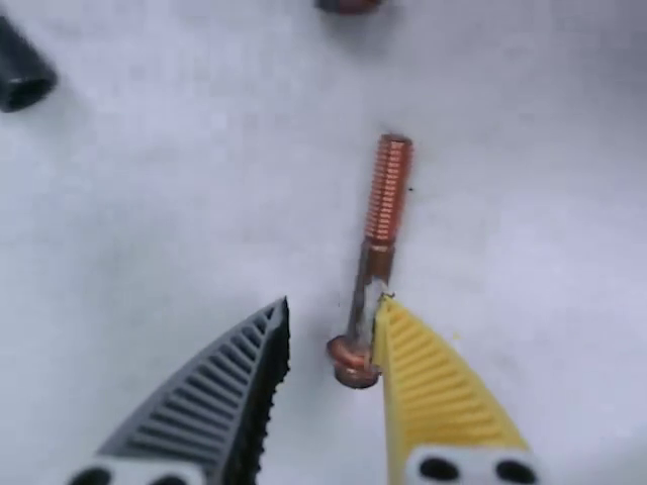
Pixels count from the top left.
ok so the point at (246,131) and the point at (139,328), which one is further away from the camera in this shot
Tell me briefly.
The point at (139,328).
